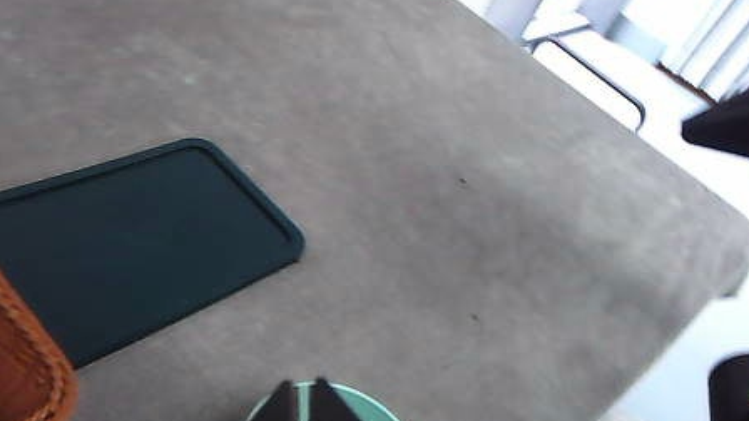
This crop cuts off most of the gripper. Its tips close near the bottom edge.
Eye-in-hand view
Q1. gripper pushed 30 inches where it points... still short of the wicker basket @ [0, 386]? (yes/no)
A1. no

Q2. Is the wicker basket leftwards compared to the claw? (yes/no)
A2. yes

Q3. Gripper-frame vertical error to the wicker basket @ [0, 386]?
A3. down by 6.9 inches

